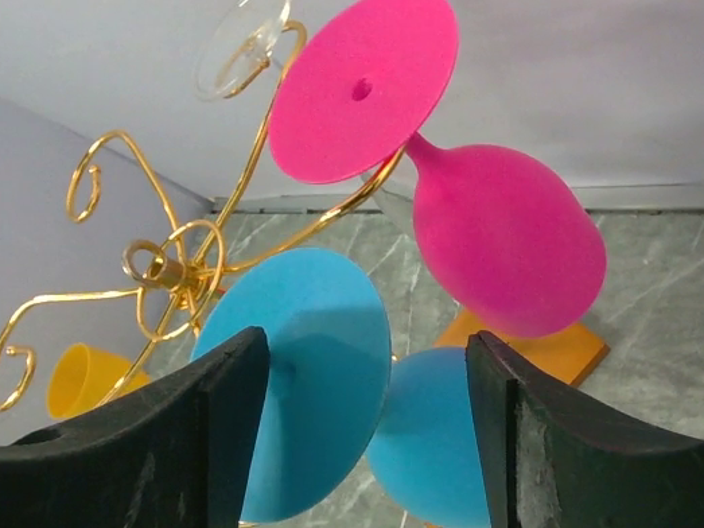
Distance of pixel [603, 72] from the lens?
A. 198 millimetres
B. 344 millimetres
B. 344 millimetres

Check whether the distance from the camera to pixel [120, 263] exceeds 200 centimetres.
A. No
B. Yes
A. No

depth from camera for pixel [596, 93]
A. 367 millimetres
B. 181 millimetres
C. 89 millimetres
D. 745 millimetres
A. 367 millimetres

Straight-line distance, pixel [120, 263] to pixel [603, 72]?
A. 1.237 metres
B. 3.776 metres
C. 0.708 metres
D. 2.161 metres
C. 0.708 metres

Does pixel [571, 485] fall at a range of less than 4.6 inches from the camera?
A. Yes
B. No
A. Yes

